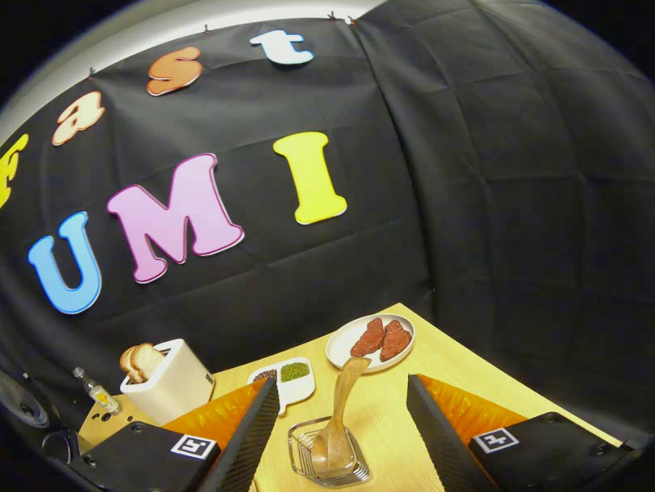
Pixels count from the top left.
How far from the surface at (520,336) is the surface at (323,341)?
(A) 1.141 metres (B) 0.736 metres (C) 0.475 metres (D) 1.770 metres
(B) 0.736 metres
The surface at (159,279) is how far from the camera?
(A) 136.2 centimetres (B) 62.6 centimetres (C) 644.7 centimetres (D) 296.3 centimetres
(B) 62.6 centimetres
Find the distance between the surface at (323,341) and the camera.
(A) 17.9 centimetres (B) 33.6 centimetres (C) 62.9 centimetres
(C) 62.9 centimetres
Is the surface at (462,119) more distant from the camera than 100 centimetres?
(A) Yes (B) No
(B) No
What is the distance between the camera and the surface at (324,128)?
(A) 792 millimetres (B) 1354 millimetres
(A) 792 millimetres
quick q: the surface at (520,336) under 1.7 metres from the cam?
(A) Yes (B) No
(A) Yes
